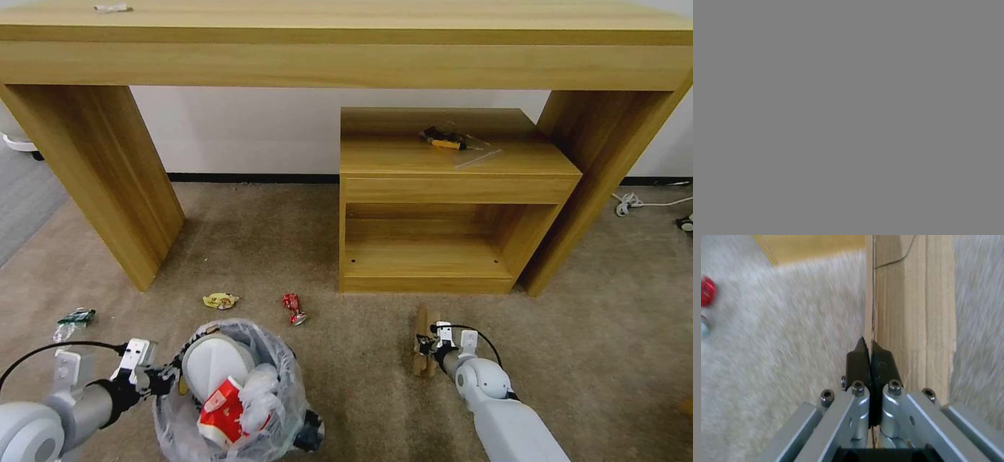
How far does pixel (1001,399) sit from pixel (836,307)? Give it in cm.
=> 23.5 cm
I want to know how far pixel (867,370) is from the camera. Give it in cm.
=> 10.6 cm
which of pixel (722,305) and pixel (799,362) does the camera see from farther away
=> Pixel (722,305)
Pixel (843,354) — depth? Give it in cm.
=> 23.2 cm
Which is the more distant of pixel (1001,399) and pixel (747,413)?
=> Pixel (747,413)
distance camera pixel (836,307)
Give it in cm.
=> 26.4 cm
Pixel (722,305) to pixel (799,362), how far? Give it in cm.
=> 25.1 cm
